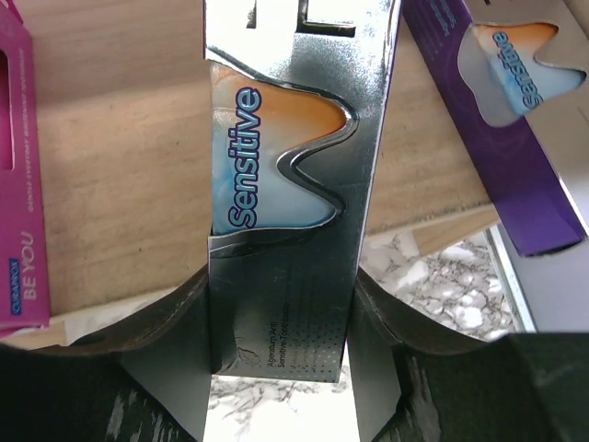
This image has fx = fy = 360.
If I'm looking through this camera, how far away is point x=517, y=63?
The camera is 15.5 centimetres from point x=517, y=63.
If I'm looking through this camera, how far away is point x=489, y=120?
The camera is 16.3 centimetres from point x=489, y=120.
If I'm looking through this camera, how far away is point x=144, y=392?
The camera is 7.0 centimetres from point x=144, y=392.
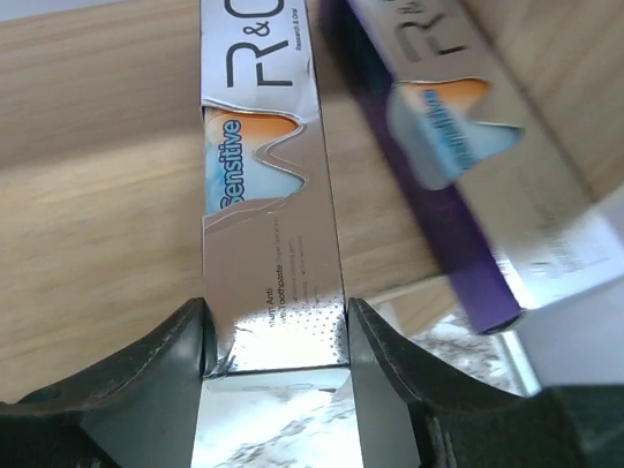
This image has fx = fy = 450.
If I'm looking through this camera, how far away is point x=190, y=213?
The camera is 19.9 centimetres from point x=190, y=213.
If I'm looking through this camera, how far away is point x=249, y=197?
The camera is 15.5 centimetres from point x=249, y=197.
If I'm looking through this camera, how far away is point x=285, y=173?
The camera is 15.9 centimetres from point x=285, y=173.
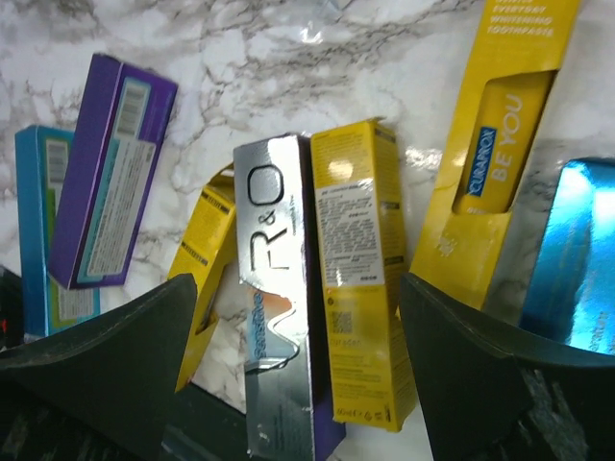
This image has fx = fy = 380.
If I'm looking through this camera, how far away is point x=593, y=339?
The camera is 13.4 centimetres from point x=593, y=339.
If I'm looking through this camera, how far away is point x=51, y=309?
The camera is 32.5 centimetres from point x=51, y=309.
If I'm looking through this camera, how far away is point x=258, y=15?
The camera is 26.6 centimetres from point x=258, y=15.
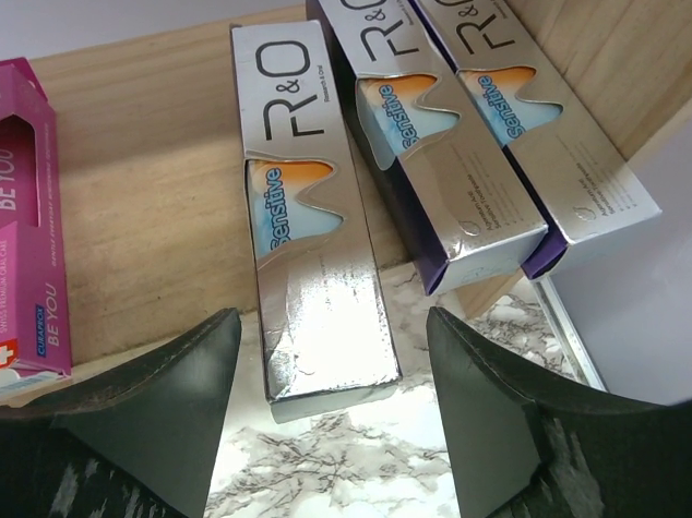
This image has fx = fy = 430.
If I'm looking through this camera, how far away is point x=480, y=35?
The camera is 22.1 centimetres from point x=480, y=35.
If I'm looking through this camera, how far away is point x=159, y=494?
The camera is 8.6 centimetres from point x=159, y=494.
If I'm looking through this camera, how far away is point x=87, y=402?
The camera is 7.1 centimetres from point x=87, y=402.
